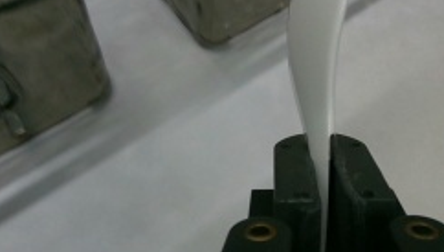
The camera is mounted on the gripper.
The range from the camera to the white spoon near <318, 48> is 0.095 m.
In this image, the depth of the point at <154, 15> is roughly 0.215 m.
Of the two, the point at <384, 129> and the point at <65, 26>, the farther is the point at <384, 129>.
